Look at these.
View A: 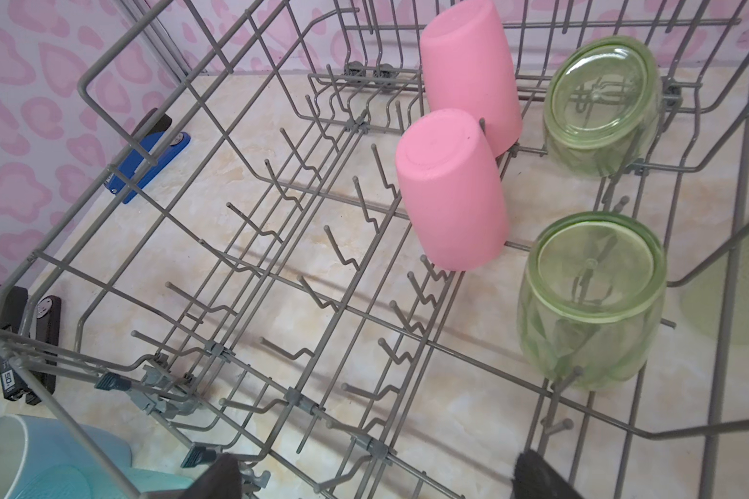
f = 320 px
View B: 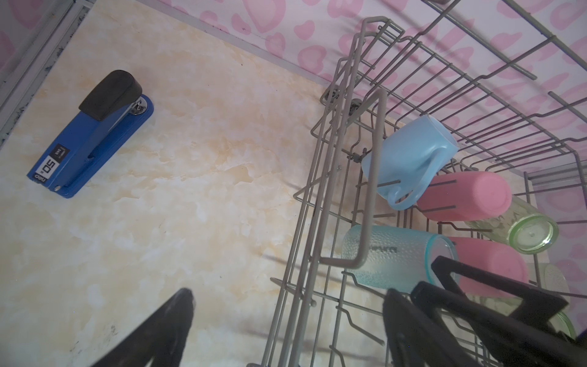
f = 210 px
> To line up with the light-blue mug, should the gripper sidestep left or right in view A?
Left
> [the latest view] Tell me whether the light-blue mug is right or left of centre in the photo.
Right
